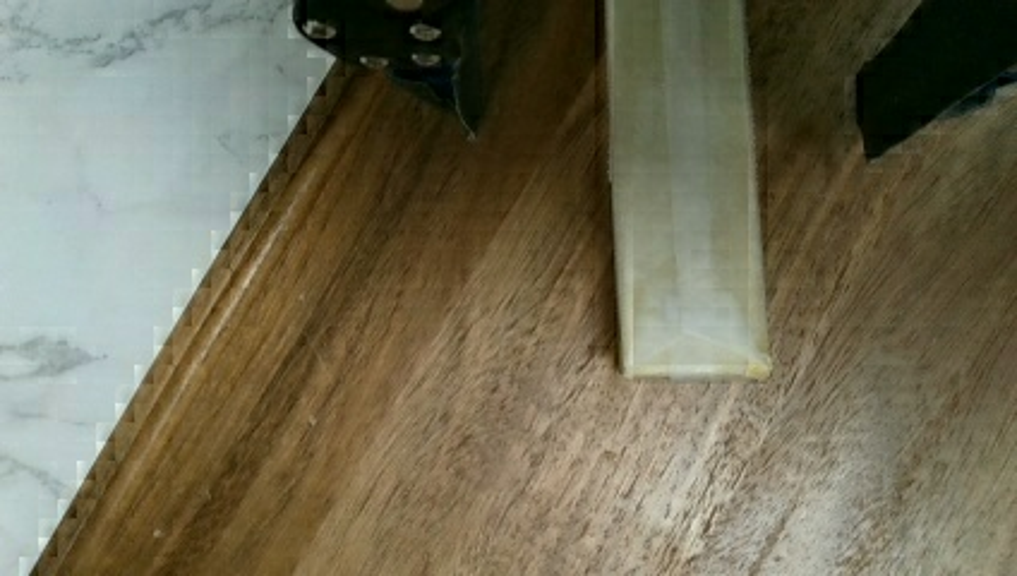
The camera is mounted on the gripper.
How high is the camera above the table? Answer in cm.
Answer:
around 20.0 centimetres
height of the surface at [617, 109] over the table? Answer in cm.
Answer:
around 3.0 centimetres
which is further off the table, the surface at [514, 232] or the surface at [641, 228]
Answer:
the surface at [641, 228]
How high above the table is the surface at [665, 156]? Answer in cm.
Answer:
around 3.0 centimetres
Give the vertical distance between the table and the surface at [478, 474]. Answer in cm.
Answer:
around 0.0 centimetres
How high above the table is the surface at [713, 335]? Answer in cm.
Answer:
around 3.2 centimetres
